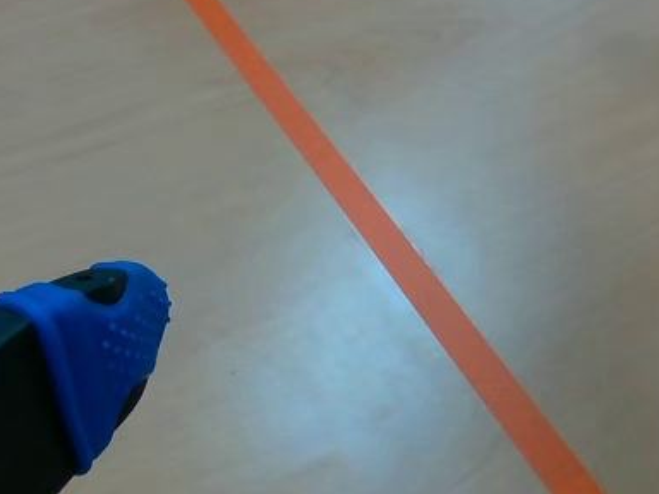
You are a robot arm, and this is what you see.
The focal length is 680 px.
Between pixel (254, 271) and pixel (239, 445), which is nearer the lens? Pixel (239, 445)
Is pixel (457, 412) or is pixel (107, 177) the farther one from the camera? Pixel (107, 177)
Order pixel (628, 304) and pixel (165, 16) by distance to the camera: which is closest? Pixel (628, 304)
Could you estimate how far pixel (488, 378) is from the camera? About 30.1 centimetres
